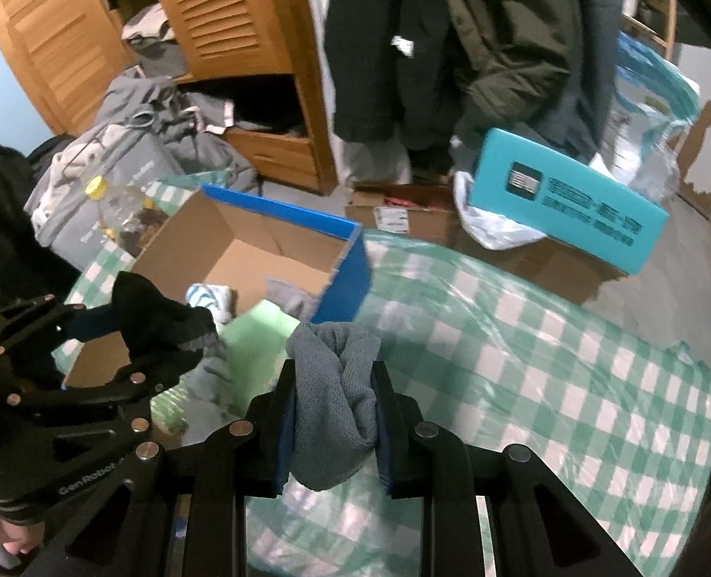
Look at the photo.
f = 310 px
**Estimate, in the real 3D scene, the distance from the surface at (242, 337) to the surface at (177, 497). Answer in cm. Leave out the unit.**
24.6

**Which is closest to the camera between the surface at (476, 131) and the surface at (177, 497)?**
surface at (177, 497)

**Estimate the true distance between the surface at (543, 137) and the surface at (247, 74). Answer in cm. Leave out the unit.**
67.7

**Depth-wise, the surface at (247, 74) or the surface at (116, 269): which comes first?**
surface at (116, 269)

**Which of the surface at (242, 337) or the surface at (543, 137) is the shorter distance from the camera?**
surface at (242, 337)

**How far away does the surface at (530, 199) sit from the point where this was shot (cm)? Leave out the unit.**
41.2

